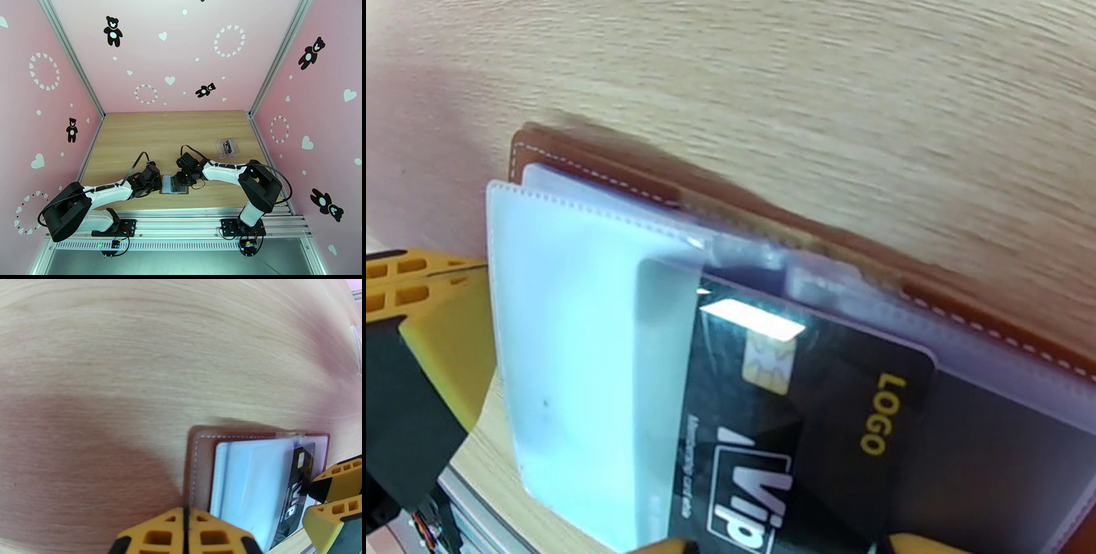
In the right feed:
The camera is separated from the spot at pixel (375, 276) by 0.128m.
Along the camera's viewing axis, the spot at pixel (586, 369) is 0.114m out.
The estimated distance from the spot at pixel (930, 352) to the spot at pixel (429, 382) is 0.110m.
Looking through the camera, the spot at pixel (988, 408) is about 0.072m away.
